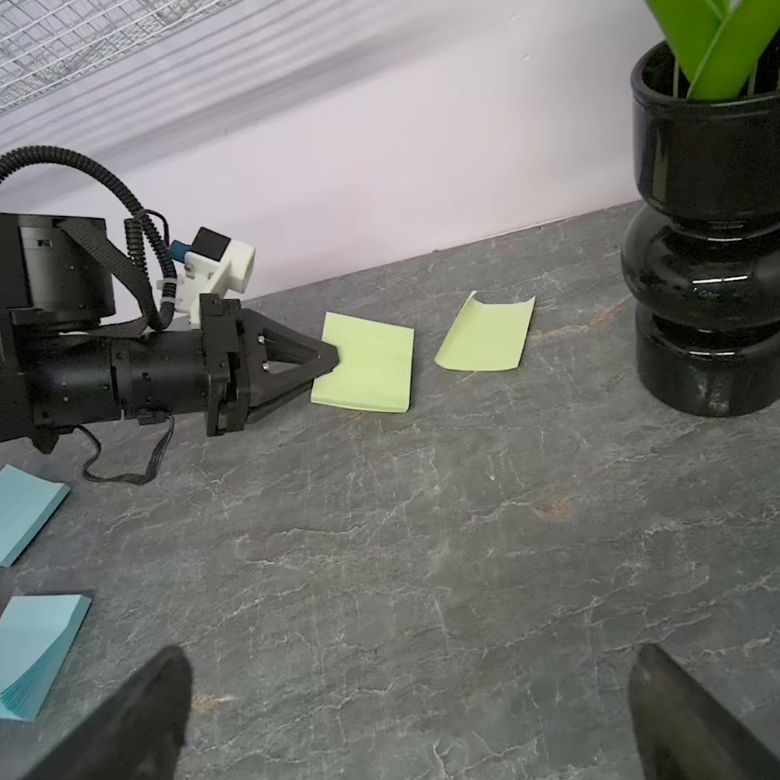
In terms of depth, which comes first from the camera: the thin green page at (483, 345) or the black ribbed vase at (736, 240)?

The black ribbed vase.

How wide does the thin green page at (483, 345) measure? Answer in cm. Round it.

~7 centimetres.

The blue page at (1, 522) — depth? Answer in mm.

~457 millimetres.

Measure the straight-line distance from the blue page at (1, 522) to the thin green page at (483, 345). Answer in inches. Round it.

~18 inches.

